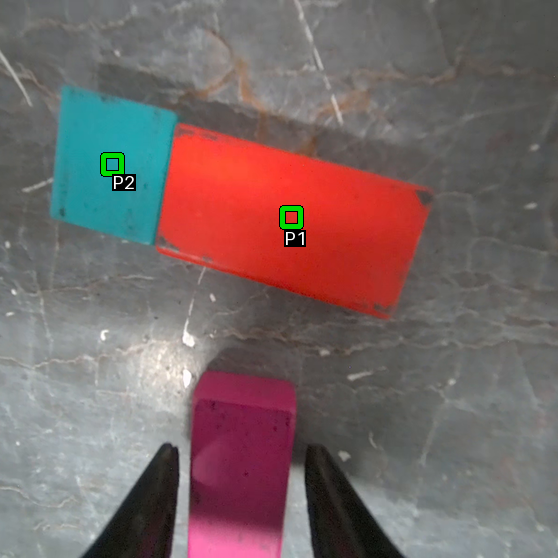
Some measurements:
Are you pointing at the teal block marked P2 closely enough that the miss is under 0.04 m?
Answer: No
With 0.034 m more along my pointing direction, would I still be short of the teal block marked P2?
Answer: No
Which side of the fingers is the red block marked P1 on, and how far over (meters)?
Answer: Right by 0.010 m
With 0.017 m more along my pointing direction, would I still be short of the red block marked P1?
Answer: No
